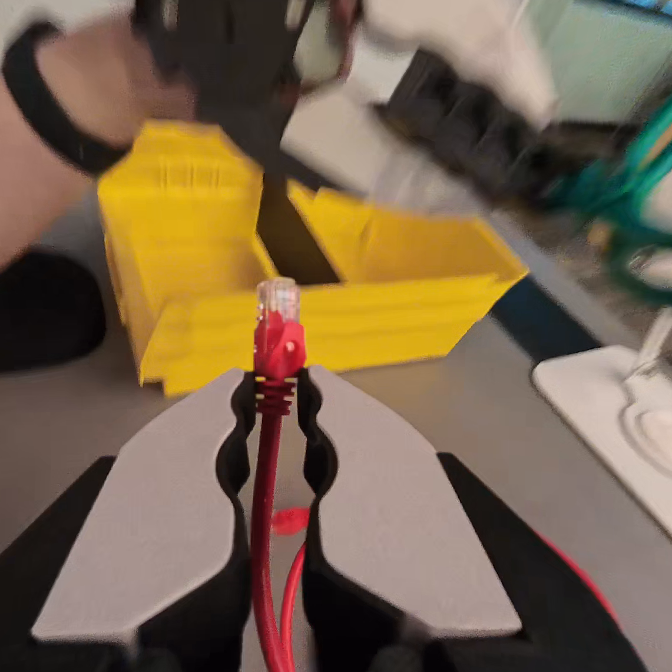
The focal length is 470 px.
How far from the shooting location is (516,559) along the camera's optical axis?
7.3 cm

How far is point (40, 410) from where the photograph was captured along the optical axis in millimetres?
295

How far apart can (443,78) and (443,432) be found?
27.8 centimetres

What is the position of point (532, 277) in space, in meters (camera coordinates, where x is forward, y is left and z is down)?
(0.634, -0.237, -0.063)

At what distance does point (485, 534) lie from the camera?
0.077m

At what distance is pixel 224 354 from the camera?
1.057 ft

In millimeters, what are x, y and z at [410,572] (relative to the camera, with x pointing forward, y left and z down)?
(69, -11, 36)

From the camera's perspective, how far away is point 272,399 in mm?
134

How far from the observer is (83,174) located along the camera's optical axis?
0.872 ft

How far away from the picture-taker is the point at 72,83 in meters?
0.234

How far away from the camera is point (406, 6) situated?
18.2cm

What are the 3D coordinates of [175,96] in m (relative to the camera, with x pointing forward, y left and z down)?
(0.237, 0.078, -0.111)

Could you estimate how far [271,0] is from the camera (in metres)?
0.173
